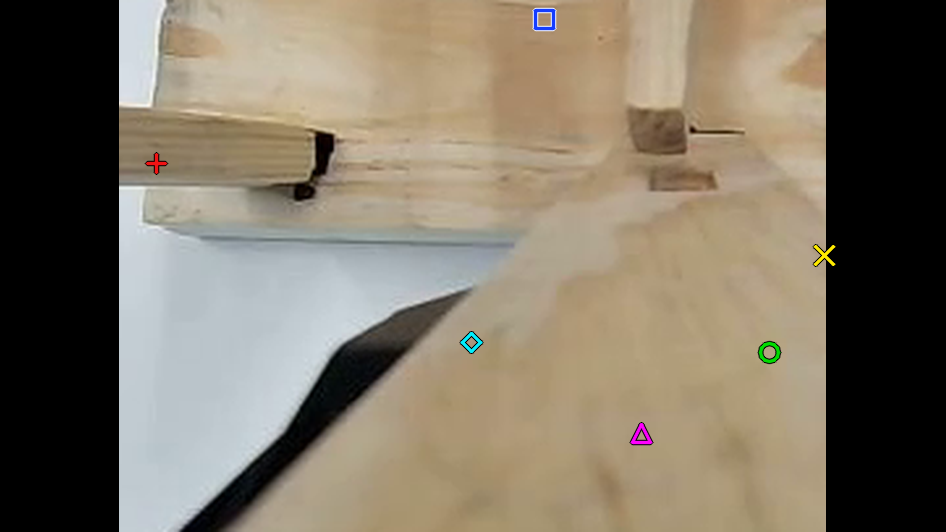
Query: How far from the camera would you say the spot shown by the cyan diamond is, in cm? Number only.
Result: 6.9
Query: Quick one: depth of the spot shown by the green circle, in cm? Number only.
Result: 6.3
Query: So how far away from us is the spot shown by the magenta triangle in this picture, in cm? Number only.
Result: 5.5
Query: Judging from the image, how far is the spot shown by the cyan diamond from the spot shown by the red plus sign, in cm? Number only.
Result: 12.7
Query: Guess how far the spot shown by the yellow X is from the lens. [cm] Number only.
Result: 8.2
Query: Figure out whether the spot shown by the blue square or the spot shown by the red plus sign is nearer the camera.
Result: spot shown by the red plus sign
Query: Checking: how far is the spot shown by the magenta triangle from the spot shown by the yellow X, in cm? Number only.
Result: 4.0
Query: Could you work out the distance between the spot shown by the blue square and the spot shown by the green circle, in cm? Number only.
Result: 16.3
